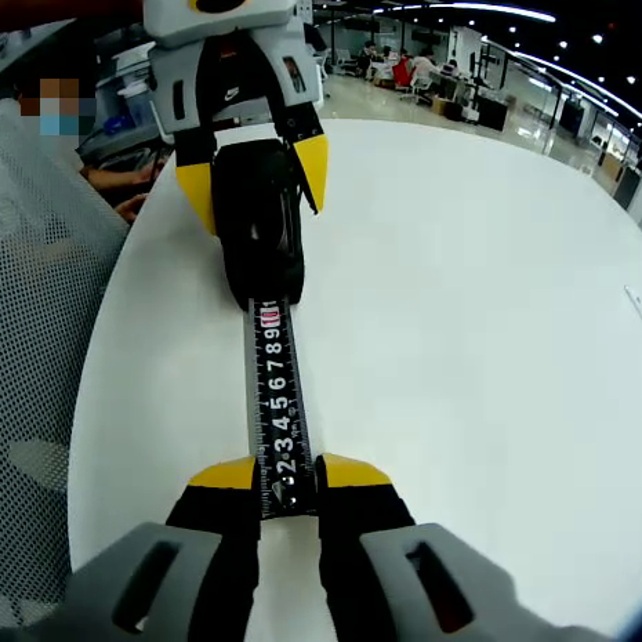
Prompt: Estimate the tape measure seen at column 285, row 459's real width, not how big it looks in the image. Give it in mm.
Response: Around 21 millimetres across.

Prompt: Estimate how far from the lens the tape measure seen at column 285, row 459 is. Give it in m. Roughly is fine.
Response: The depth is 0.11 metres.

